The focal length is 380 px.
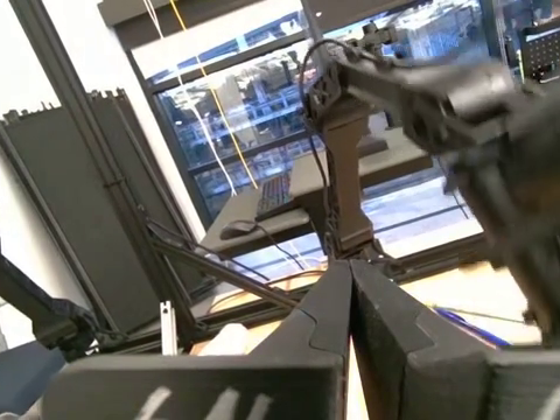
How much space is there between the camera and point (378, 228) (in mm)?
3027

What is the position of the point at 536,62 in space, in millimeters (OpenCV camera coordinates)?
(1388, -802, 1902)

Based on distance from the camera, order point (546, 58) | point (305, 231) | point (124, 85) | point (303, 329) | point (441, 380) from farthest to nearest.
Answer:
point (124, 85) → point (546, 58) → point (305, 231) → point (303, 329) → point (441, 380)

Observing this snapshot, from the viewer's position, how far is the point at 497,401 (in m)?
0.034

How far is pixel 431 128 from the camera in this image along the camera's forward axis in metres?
0.298

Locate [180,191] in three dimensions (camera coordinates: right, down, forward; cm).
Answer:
(-94.5, -17.5, 373.2)

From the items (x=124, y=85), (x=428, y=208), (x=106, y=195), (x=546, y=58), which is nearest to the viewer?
(x=106, y=195)

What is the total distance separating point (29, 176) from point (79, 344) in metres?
2.371

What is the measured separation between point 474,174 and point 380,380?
23.6cm

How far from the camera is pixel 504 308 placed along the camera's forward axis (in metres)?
0.531

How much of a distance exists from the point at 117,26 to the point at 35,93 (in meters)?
0.966

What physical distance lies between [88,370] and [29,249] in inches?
122.30

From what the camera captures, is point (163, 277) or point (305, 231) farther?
point (305, 231)

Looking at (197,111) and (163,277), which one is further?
(197,111)

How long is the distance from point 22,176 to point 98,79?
3.518 feet

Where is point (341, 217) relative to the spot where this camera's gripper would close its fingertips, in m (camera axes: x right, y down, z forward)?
(0.081, -0.006, 0.509)

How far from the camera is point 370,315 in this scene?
77 mm

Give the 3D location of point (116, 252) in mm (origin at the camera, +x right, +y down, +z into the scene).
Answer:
(-1231, 323, 2979)

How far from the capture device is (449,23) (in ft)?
10.631

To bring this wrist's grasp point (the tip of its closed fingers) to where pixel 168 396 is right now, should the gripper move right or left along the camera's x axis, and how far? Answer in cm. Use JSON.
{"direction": "left", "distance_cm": 3.1}

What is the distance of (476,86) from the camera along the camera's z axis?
0.833 feet

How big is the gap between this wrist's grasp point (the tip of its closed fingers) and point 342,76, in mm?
360

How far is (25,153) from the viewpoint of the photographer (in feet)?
9.043

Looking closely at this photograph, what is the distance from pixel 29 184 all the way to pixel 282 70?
7.258ft

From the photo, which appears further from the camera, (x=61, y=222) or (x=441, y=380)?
(x=61, y=222)

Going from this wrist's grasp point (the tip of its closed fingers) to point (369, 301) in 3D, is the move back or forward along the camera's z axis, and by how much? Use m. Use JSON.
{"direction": "back", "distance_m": 0.029}

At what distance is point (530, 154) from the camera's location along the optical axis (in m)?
0.233
